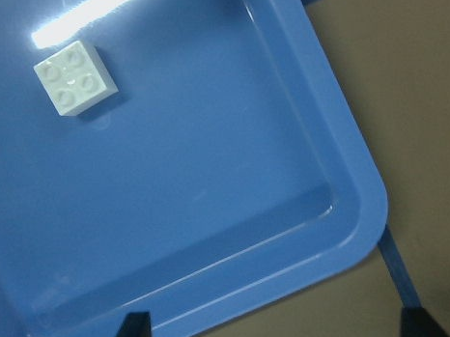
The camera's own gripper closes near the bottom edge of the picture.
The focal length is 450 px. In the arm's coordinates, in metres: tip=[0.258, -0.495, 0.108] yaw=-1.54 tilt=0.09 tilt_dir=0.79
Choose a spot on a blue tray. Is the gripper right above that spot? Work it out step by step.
Blue tray: at (217, 187)
Where the gripper would land: (272, 252)
Offset right in the picture ≈ -0.031 m
Offset up in the picture ≈ 0.037 m
Picture right, in the arm's axes = (cos(yaw), sin(yaw)) = (cos(-1.54), sin(-1.54)) = (0.031, -1.000)
Picture up, in the arm's axes = (-sin(yaw), cos(yaw)) = (1.000, 0.031)
Move = offset right × picture right + offset up × picture up = -0.031 × (0.031, -1.000) + 0.037 × (1.000, 0.031) = (0.036, 0.032) m
New position = tip + move = (0.258, -0.495) + (0.036, 0.032) = (0.294, -0.463) m
Distance to move = √(0.036² + 0.032²) = 0.048 m
Lined up (within 0.02 m)? 0.048 ≥ 0.02, so no
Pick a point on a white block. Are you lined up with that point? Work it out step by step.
White block: at (74, 76)
Where the gripper would land: (272, 252)
Offset right in the picture ≈ -0.107 m
Offset up in the picture ≈ 0.103 m
Picture right, in the arm's axes = (cos(yaw), sin(yaw)) = (cos(-1.54), sin(-1.54)) = (0.031, -1.000)
Picture up, in the arm's axes = (-sin(yaw), cos(yaw)) = (1.000, 0.031)
Move = offset right × picture right + offset up × picture up = -0.107 × (0.031, -1.000) + 0.103 × (1.000, 0.031) = (0.100, 0.110) m
New position = tip + move = (0.258, -0.495) + (0.100, 0.110) = (0.358, -0.385) m
Distance to move = √(0.100² + 0.110²) = 0.149 m
Lined up (within 0.02 m)? 0.149 ≥ 0.02, so no
